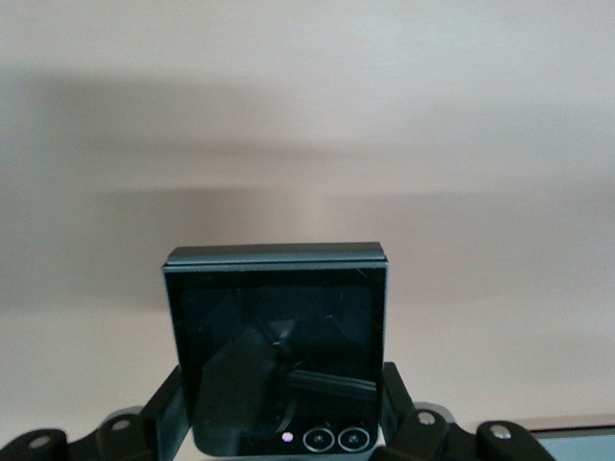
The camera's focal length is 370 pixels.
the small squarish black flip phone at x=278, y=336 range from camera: 12.3 cm.
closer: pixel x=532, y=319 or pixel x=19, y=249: Pixel x=19, y=249.
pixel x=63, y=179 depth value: 22.3 cm.
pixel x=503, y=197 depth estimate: 27.2 cm.
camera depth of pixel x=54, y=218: 23.1 cm.
